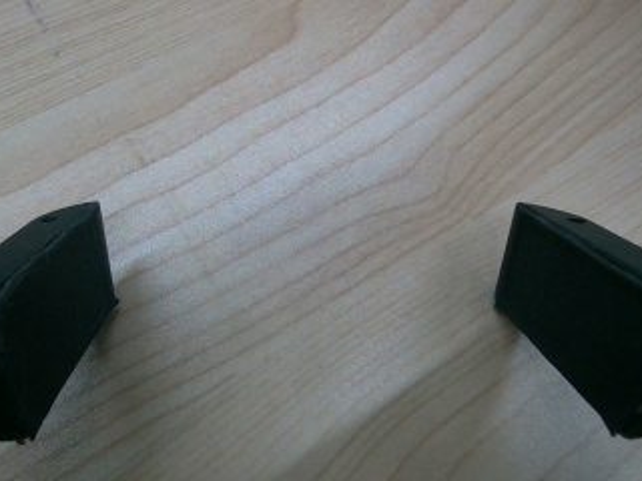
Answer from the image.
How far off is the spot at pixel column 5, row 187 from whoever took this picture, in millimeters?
104 millimeters
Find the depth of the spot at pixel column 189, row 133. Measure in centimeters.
11.7 centimeters
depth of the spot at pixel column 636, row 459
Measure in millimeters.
99 millimeters
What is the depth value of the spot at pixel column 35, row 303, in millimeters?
63 millimeters
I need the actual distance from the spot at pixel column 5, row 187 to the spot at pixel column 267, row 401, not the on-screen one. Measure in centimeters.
8.6 centimeters
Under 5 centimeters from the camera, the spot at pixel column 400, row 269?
No
